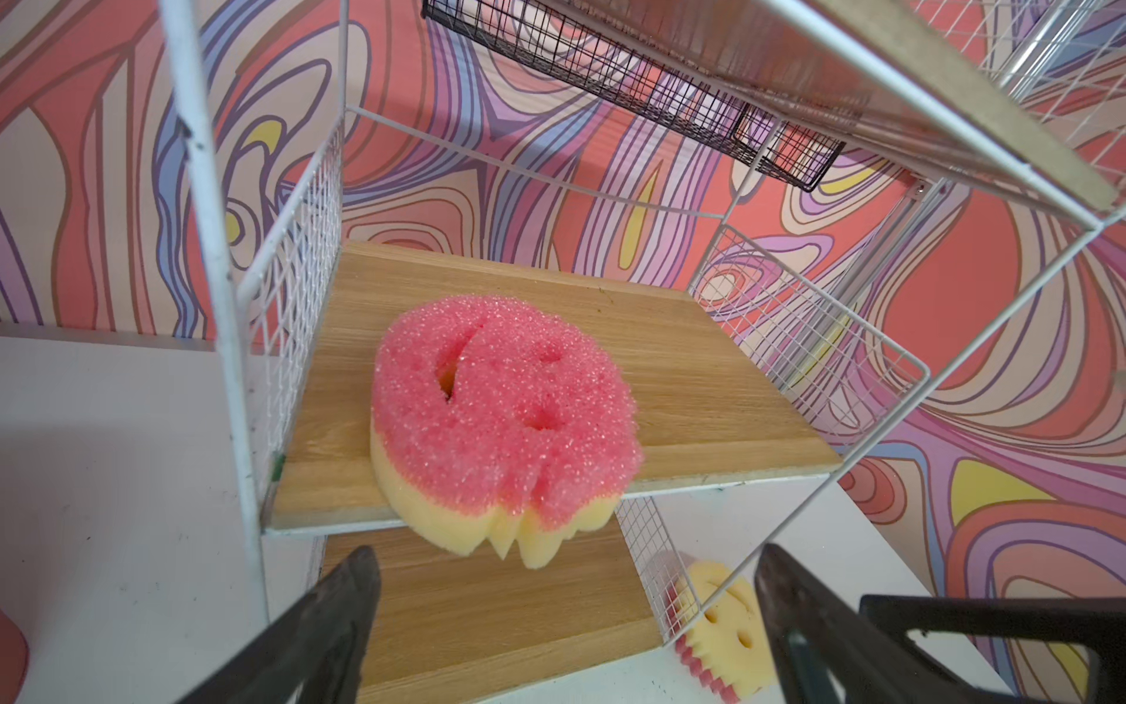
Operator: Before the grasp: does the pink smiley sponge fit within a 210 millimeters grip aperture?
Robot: Yes
